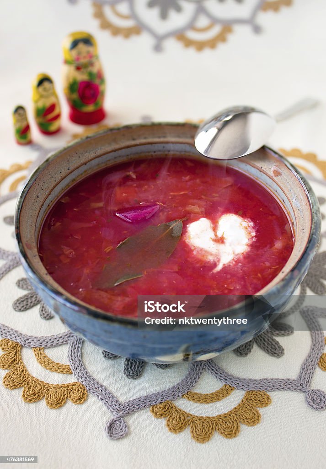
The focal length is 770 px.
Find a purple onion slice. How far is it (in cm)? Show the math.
Location: (138, 213)
Edge pixels: (119, 217), (158, 209)
Apparent span = √((158 − 119)² + (217 − 209)²) = 40 px
True span ≈ 2.3 cm
Distance from the camera = focal length × true span / apparent span = 770 × 2.3 / 40 = 44.3 cm
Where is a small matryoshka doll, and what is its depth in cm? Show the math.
Location: (83, 79)
Edge pixels: (77, 32), (89, 124)
Apparent span = √((89 − 77)² + (124 − 32)²) = 93 px
True span ≈ 7.1 cm
Distance from the camera = focal length × true span / apparent span = 770 × 7.1 / 93 = 58.8 cm
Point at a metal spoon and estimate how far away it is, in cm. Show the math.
Location: (241, 130)
Edge pixels: (195, 146), (318, 102)
Apparent span = √((318 − 195)² + (146 − 102)²) = 131 px
True span ≈ 8.3 cm
Distance from the camera = focal length × true span / apparent span = 770 × 8.3 / 131 = 48.8 cm
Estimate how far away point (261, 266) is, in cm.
41.1
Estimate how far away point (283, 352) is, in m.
0.427
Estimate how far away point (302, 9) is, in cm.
68.6
